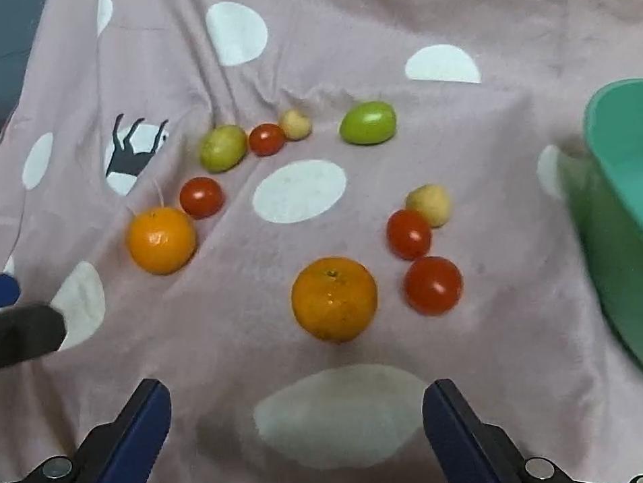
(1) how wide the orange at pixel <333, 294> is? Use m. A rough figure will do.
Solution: Approximately 0.04 metres.
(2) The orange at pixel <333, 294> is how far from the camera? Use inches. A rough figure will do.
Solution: Roughly 7 inches.
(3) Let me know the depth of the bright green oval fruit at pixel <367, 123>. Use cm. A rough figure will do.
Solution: Depth: 29 centimetres.
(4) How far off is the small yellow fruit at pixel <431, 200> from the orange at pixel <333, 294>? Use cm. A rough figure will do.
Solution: ~9 centimetres
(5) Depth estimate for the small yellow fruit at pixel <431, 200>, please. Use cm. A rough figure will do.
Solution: The depth is 22 centimetres.
